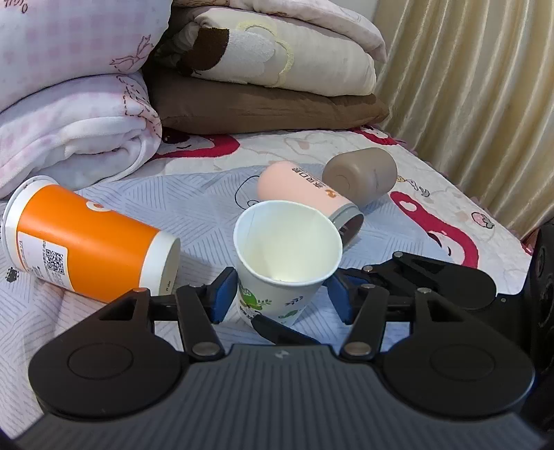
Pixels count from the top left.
Q: Does the camera see the spot at (233,433) at a greater distance than the spot at (412,293)? Write 1 for yes and 0 for no.
A: 0
Q: Does the bed @ (207,204) lie farther from the camera than the spot at (299,245)? Write 1 for yes and 0 for no.
A: 1
Q: the orange cup @ (86,242) further than 8.8 centimetres from cam
Write 1 for yes and 0 for no.
A: 1
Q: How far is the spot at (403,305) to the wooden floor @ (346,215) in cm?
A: I don't see the wooden floor anywhere in the frame.
